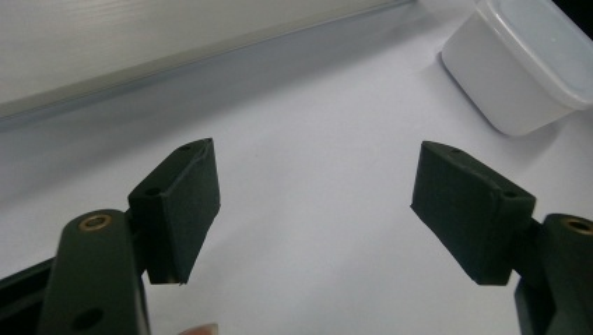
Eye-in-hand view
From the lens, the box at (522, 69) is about 243 millimeters away.
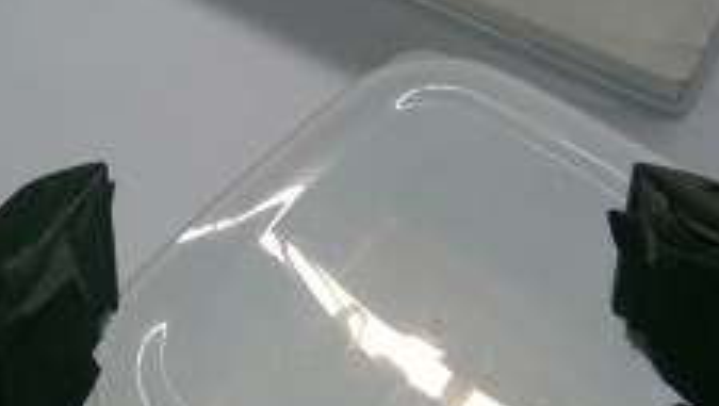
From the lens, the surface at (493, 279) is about 216 millimeters away.
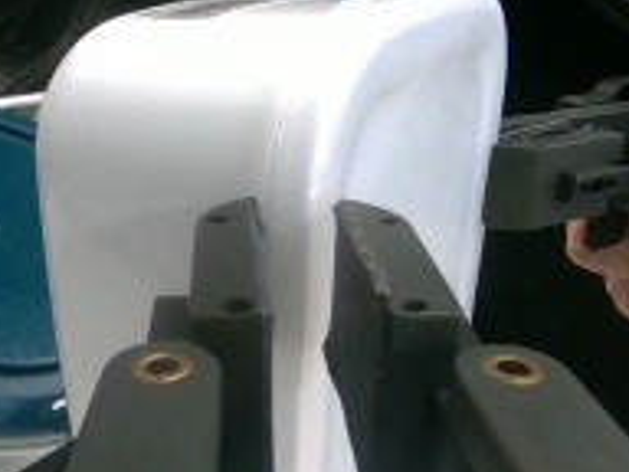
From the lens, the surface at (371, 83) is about 139 millimeters away.
